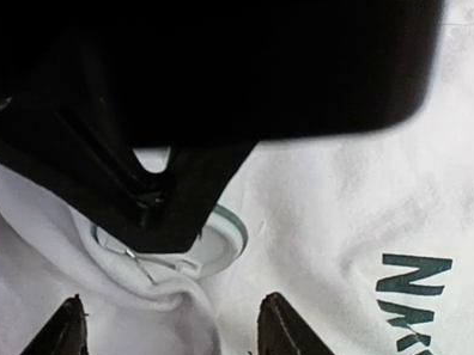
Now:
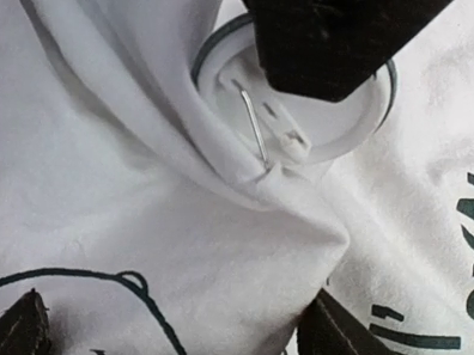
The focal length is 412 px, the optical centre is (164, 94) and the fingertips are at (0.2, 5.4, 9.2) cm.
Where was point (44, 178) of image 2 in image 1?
[16, 322]
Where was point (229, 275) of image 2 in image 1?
out of view
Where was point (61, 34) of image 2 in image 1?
[2, 208]
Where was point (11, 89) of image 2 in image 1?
out of view
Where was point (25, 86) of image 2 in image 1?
out of view
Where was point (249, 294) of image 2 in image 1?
out of view
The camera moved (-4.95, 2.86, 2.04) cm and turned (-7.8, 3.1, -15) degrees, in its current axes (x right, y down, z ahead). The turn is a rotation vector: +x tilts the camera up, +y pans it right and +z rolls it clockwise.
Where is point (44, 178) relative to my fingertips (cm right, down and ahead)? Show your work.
Match in image 1: (16, 322)
Lens distortion: too large to triangulate
Depth: about 11.4 cm
Right of the camera: about -3.5 cm
Down from the camera: about 2.4 cm
From the fingertips = (right, down, depth) - fingertips = (-3.5, 2.4, 11.4) - (0.2, 5.4, 9.2) = (-3.7, -3.0, 2.2) cm
If I closed now, would that point be between the fingertips? no
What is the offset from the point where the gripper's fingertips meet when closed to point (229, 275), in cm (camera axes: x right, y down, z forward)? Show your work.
Match in image 1: out of view, so can't triangulate
Depth: about 8.9 cm
Right of the camera: about 1.5 cm
Down from the camera: about 4.2 cm
From the fingertips = (right, down, depth) - fingertips = (1.5, 4.2, 8.9) - (0.2, 5.4, 9.2) = (1.3, -1.2, -0.3) cm
If I closed now, would that point be between the fingertips? maybe
